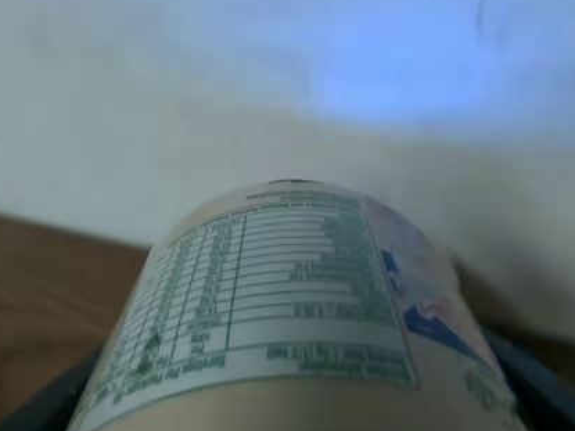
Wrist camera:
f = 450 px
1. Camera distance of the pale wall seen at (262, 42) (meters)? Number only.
0.179
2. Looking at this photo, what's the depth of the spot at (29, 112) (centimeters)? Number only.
26.0
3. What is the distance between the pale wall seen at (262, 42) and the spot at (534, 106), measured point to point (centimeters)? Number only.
10.5
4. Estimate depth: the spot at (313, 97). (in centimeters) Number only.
18.8
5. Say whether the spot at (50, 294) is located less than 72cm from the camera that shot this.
Yep.
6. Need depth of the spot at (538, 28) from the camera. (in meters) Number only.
0.141
